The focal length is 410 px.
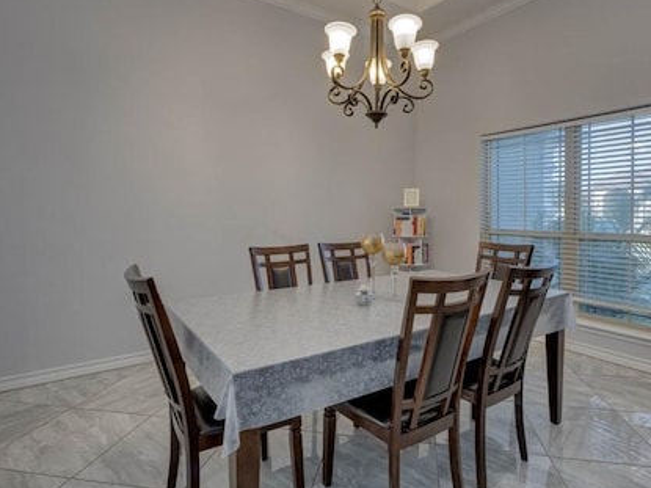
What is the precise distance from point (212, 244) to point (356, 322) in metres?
2.24

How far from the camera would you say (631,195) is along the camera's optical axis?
10.2 ft

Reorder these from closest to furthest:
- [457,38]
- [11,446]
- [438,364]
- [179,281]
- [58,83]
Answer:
1. [438,364]
2. [11,446]
3. [58,83]
4. [179,281]
5. [457,38]

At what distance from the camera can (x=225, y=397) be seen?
123 cm

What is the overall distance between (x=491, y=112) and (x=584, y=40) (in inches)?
38.8

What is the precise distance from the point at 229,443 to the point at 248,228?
9.01ft

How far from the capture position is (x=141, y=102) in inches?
127

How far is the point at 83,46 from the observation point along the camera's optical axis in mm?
2976

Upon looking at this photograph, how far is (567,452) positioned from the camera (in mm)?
2114

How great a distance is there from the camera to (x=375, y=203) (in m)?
4.64

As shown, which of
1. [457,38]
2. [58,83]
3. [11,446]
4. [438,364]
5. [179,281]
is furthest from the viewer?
[457,38]

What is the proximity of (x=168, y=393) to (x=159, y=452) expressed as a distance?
0.81m

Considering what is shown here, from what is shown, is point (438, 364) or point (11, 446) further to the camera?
point (11, 446)

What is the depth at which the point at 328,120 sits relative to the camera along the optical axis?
4232 mm

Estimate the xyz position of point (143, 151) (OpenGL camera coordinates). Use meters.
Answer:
(-1.45, 0.75, -3.26)

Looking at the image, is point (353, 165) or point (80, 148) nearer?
point (80, 148)

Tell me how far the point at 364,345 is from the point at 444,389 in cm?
41

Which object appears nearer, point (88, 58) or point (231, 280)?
point (88, 58)

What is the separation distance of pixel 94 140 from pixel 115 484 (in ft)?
7.57

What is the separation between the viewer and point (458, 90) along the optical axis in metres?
4.35

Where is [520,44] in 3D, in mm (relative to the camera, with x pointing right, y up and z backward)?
(1875, 1922, -3724)

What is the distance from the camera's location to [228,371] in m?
1.24

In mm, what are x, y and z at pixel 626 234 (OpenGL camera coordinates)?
(2394, 84, -3161)
